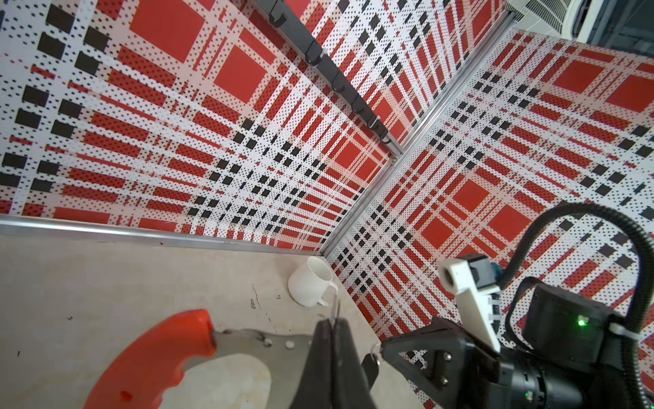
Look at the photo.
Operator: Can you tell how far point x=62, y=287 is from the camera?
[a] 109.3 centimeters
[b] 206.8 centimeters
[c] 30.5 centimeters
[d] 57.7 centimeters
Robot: [c]
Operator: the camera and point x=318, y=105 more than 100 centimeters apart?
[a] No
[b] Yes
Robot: [a]
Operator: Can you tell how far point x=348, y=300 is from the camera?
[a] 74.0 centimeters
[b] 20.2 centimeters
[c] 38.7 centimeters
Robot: [a]
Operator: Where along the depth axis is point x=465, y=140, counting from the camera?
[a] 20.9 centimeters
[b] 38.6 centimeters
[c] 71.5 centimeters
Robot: [c]
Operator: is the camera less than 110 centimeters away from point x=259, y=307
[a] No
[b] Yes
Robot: [b]
